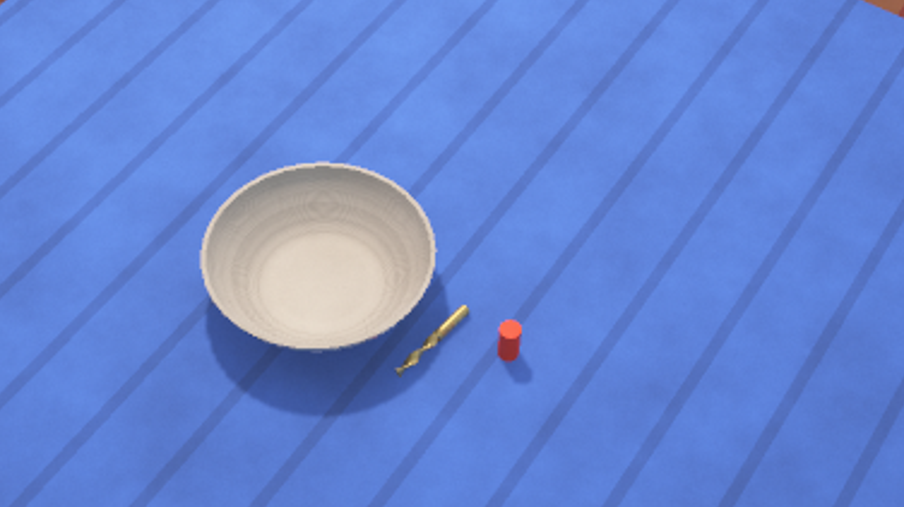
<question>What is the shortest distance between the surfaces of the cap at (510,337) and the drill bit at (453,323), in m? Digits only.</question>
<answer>0.030</answer>
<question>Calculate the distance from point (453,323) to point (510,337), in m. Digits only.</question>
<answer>0.047</answer>
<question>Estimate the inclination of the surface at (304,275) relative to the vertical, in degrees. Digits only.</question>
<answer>90</answer>
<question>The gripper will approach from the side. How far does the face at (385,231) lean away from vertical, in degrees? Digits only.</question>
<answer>49</answer>
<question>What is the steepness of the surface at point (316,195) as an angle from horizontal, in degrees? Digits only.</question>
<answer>49</answer>
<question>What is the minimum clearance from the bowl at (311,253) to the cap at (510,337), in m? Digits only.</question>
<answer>0.050</answer>
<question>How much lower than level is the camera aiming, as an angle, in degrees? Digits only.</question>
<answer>53</answer>
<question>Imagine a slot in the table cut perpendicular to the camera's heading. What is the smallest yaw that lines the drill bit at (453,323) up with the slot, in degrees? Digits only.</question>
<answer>49</answer>
